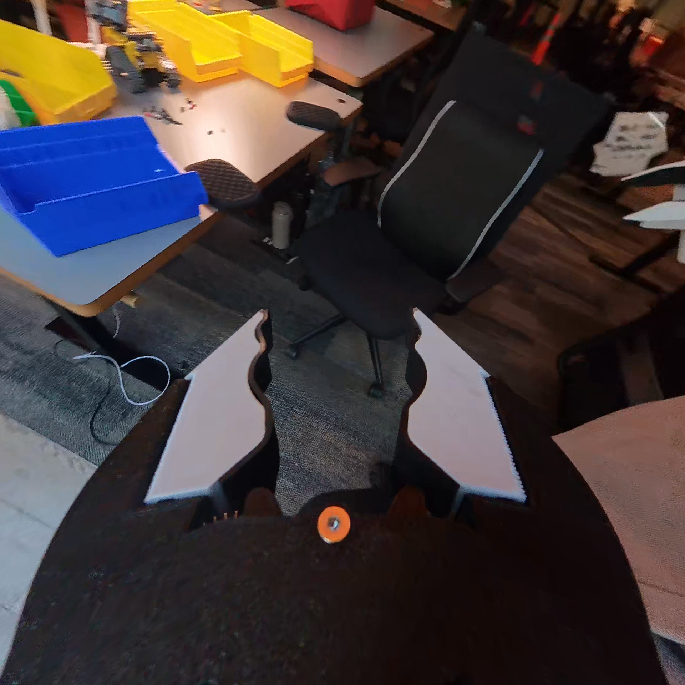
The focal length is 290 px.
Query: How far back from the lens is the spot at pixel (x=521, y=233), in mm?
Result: ~2227 mm.
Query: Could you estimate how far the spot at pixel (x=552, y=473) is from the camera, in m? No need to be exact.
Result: ~0.06 m.
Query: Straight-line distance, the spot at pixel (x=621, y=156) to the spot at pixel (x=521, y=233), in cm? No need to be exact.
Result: ~103 cm.
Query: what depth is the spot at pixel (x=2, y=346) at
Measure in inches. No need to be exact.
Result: ~41 in.
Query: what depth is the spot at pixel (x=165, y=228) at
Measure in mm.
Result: ~587 mm.
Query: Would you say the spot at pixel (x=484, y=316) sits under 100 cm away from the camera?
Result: No.
